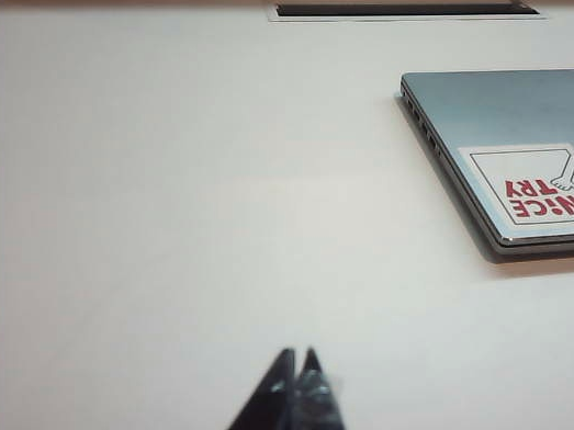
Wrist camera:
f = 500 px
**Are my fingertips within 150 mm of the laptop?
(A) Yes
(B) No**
(B)

